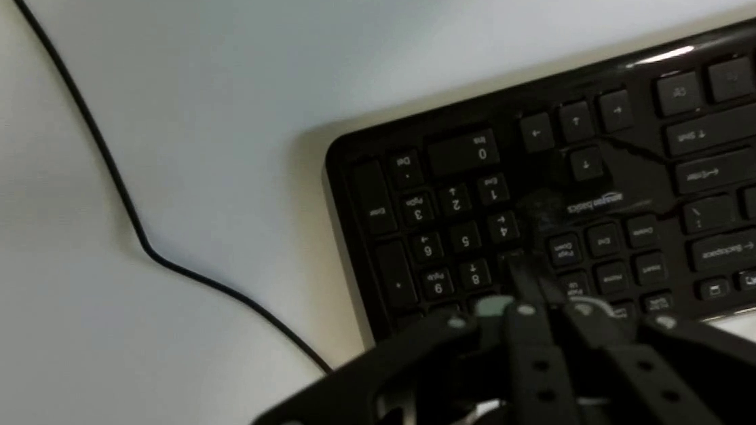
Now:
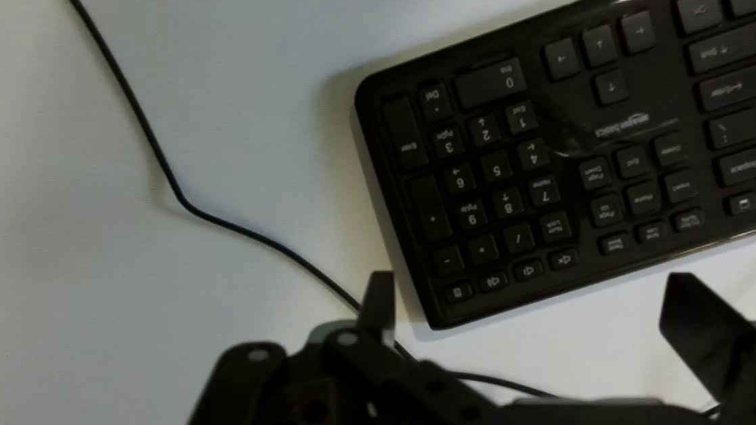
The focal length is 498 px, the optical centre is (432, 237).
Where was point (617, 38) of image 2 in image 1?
[595, 115]
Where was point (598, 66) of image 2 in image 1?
[573, 142]
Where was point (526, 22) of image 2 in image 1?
[503, 93]
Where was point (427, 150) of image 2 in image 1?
[396, 216]
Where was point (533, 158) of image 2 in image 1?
[502, 231]
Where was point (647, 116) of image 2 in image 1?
[620, 195]
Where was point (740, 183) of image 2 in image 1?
[711, 269]
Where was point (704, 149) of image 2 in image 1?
[677, 233]
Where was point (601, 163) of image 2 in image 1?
[572, 240]
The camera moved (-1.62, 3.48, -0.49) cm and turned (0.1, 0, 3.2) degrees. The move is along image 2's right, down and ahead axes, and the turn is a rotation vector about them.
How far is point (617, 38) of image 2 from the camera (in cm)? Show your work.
In image 1: (595, 115)
Lens distortion: small
With the camera's turn undone = (595, 115) rotated by (-0.1, 0, -3.2) degrees = (588, 107)
Shift in y = 107 - 38 = 69 px
Pixels from centre = 107 - 237 = -130 px
Depth = (focal length × move down - pixels from centre × move ahead) / shift = (498 × 3.48 - (-130) × (-0.49)) / 69 = (1733.04 - 63.7) / 69 = 1669.34 / 69 = 24.2 cm
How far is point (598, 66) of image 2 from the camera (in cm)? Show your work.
In image 1: (573, 142)
Lens distortion: small
With the camera's turn undone = (573, 142) rotated by (-0.1, 0, -3.2) degrees = (567, 135)
Shift in y = 135 - 66 = 69 px
Pixels from centre = 135 - 237 = -102 px
Depth = (focal length × move down - pixels from centre × move ahead) / shift = (498 × 3.48 - (-102) × (-0.49)) / 69 = (1733.04 - 49.98) / 69 = 1683.06 / 69 = 24.4 cm
